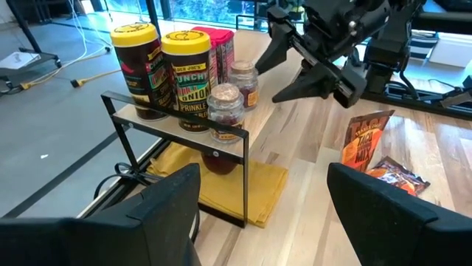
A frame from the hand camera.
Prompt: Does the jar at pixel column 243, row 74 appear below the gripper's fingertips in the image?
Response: no

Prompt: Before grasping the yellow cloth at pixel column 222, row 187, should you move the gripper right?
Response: no

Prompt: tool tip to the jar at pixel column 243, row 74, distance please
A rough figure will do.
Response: 216 mm

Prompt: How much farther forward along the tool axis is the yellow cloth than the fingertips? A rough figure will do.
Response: 253 mm

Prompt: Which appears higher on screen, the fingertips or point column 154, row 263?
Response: the fingertips

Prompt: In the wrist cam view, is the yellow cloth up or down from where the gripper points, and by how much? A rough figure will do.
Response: down 164 mm

